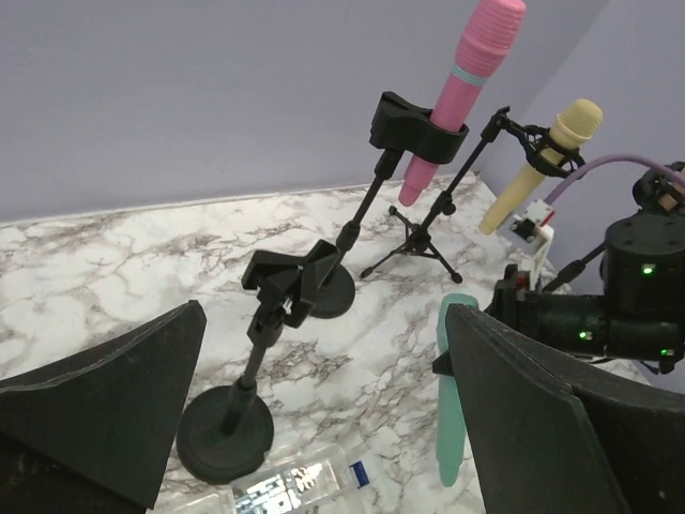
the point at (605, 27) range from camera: 30.6 in
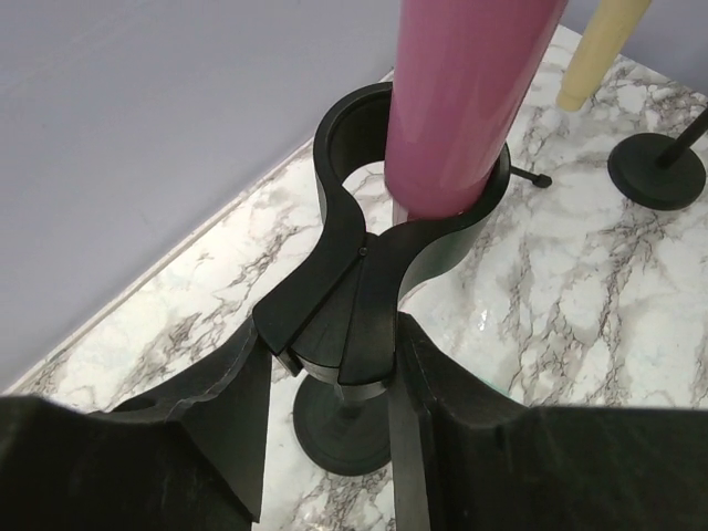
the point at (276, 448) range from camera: 15.7 in
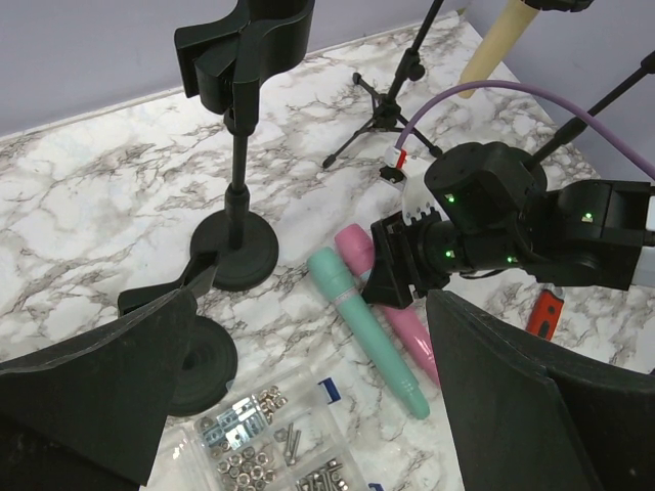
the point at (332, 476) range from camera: 17.1 in
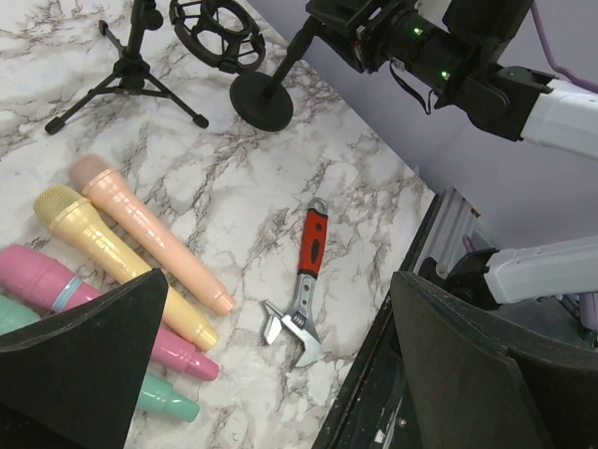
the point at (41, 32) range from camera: 19.5 in
